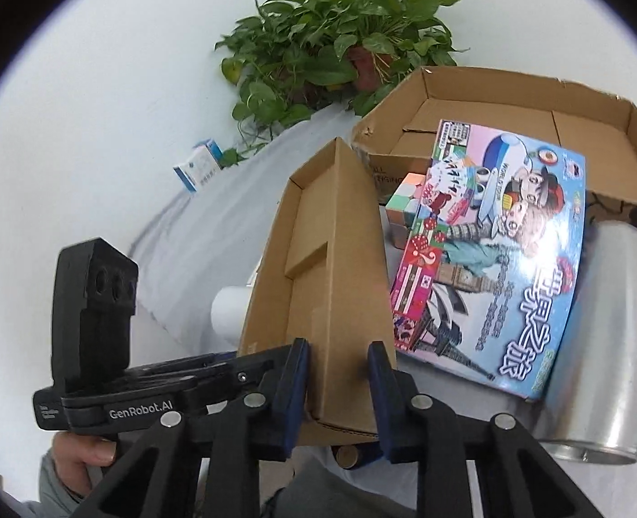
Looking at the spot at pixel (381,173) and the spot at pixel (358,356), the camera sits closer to the spot at pixel (358,356).
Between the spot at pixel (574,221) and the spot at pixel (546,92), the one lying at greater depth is the spot at pixel (546,92).
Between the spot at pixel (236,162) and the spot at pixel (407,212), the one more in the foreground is the spot at pixel (407,212).
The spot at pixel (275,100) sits 58 cm from the camera.
